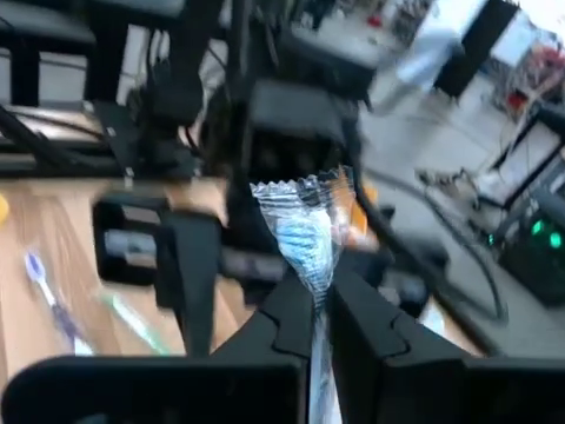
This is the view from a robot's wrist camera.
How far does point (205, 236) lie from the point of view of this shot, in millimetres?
178 millimetres.
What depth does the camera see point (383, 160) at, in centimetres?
336.0 centimetres.
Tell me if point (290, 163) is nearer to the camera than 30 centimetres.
Yes.
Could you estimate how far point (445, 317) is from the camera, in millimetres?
621 millimetres.
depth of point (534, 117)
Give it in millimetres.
3102 millimetres.
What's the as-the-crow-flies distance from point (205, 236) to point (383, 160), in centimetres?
334.4 centimetres.
